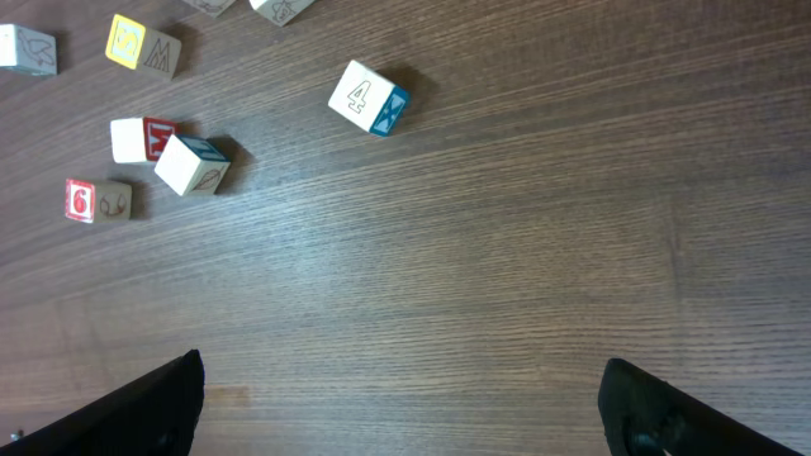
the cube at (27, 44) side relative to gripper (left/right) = left
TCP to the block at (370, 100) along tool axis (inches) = 6
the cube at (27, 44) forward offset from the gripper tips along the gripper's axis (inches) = 11
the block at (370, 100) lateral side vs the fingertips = left
